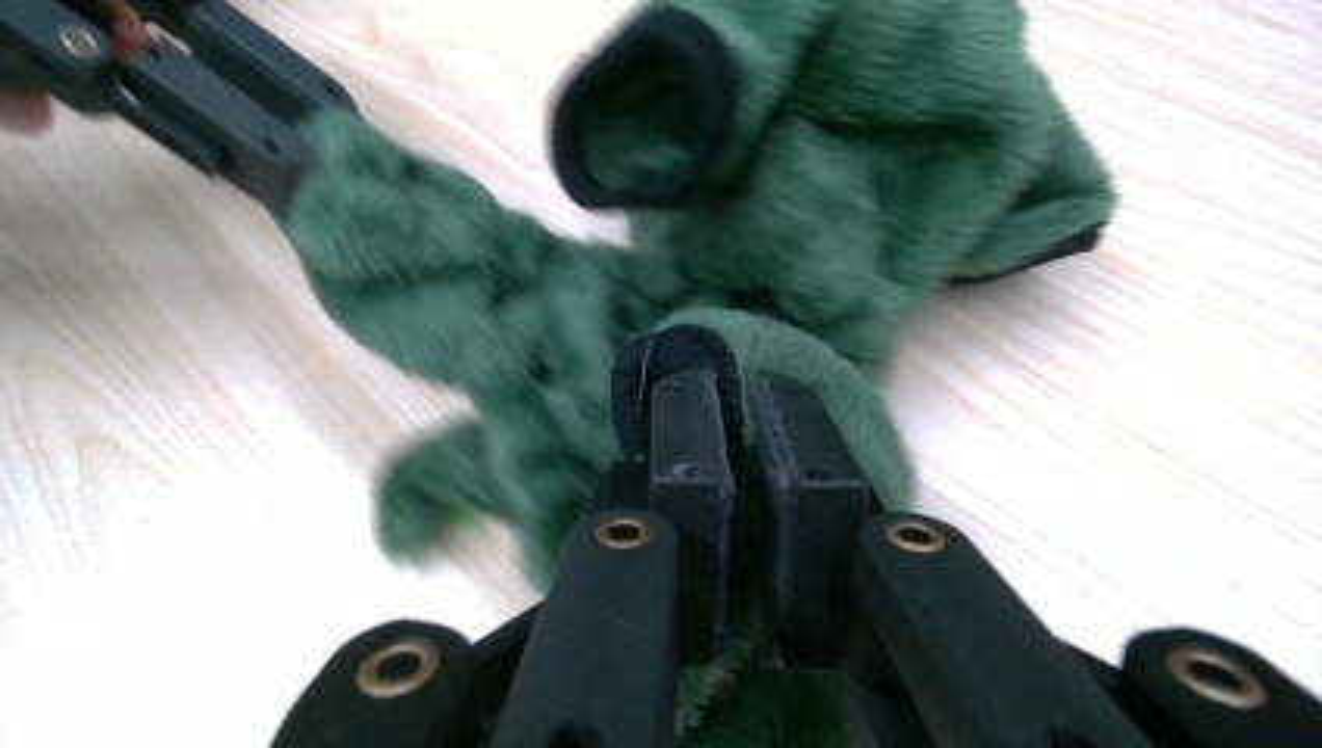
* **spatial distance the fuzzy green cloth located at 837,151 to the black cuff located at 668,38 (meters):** 0.043
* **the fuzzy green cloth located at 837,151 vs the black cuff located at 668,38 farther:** fuzzy green cloth
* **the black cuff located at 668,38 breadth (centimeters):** 2.9
